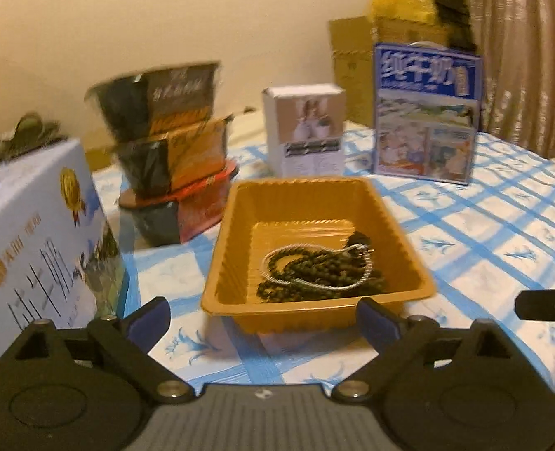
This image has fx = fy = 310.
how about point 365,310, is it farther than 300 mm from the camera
No.
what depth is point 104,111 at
Seen from the camera, point 104,111 lies at a depth of 33.0 cm.
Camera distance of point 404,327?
Along the camera's viewing axis, point 404,327 is 9.6 cm out.
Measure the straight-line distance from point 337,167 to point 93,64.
The vector from point 337,167 to point 93,64 has a length of 103.1 cm.
